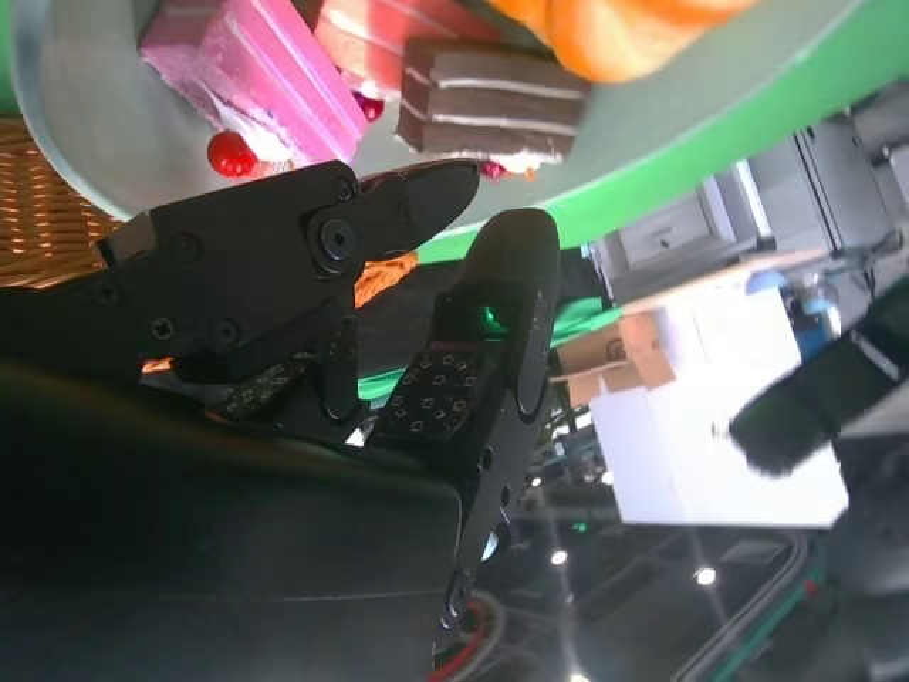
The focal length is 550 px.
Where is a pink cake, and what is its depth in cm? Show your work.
Location: (242, 77)
Opposite edges: (213, 123), (309, 31)
Span in pixels = sqrt((309 - 213)^2 + (123 - 31)^2) = 133 px
Real span: about 3.9 cm
Distance from the camera = focal length * real span / span in pixels = 550 * 3.9 / 133 = 16.1 cm
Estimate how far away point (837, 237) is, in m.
2.217
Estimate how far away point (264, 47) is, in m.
0.149
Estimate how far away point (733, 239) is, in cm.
206.7
